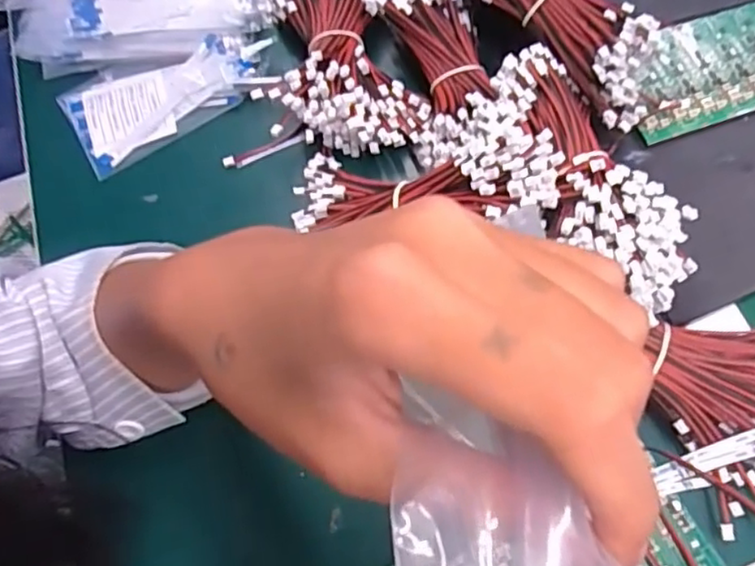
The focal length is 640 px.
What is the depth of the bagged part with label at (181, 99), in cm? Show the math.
Edge pixels: (78, 142), (274, 39)
True span ≈ 15.8 cm
Span in the image = √((274 - 78)² + (142 - 39)²) = 221 px
Depth = focal length · true span / span in the image = 640 · 15.8 / 221 = 45.8 cm
